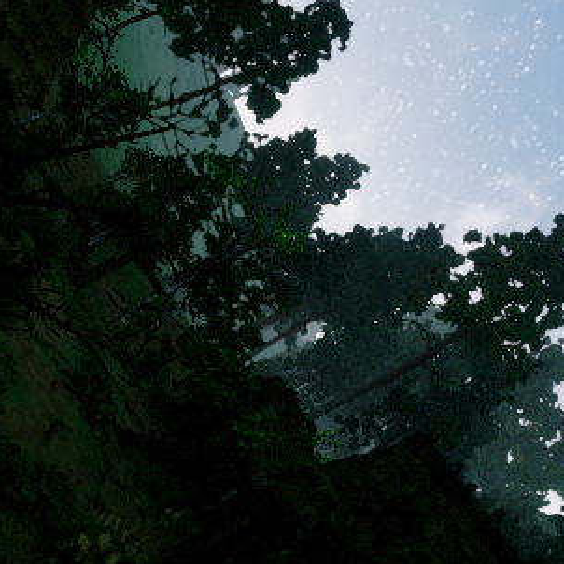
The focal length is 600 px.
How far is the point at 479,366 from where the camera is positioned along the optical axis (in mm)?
74232

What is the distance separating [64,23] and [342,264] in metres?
52.5

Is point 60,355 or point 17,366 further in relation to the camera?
point 60,355

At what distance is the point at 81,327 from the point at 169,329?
3799 cm

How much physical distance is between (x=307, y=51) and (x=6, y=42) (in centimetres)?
5213

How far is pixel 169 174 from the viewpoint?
167ft

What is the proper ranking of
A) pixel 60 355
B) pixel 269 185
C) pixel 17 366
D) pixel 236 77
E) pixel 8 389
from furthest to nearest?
1. pixel 269 185
2. pixel 236 77
3. pixel 60 355
4. pixel 17 366
5. pixel 8 389

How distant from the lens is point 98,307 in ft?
114

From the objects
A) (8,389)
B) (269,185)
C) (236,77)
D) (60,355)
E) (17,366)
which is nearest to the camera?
(8,389)

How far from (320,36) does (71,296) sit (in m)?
50.0

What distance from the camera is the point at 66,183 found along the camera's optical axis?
53637mm

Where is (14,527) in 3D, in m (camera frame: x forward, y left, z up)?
(10.97, 4.71, -4.45)

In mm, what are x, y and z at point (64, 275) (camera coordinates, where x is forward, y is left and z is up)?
(28878, 9448, 22)

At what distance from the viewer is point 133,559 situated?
12.7 m

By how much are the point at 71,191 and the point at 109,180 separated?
43.9 feet

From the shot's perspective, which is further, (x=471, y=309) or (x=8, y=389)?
(x=471, y=309)

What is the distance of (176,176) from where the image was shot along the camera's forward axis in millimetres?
51618

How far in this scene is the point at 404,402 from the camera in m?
69.1

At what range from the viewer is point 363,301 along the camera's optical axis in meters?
77.5

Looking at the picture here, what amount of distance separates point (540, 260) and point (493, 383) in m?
16.4

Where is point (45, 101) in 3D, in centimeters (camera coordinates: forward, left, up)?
(5265, 1776, 1342)

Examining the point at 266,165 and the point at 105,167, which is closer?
the point at 105,167

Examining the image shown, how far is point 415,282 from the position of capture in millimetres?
78470
